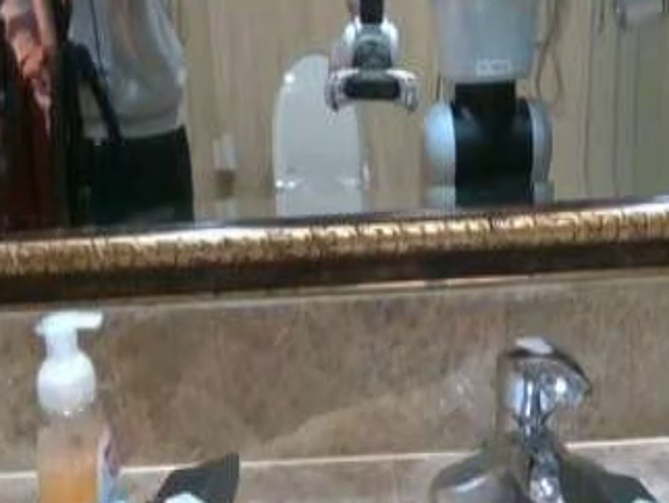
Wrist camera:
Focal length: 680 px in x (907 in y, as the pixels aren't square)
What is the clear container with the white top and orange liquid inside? It is a pump bottle of soap.
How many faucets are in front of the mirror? One faucet.
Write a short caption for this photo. A bathroom sink area beneath a framed mirror that reflects a person and a robot.
Please tell me the depth of pixel <55, 294> as seen from the camera. Tell me briefly. Roughly 50.3 centimeters from the viewpoint.
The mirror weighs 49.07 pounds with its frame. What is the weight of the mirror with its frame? The mirror with its frame weighs 49.07 pounds.
Relative to the camera, is the tap at <524, 435> nearer than pixel <310, 136>? Yes or no? Yes.
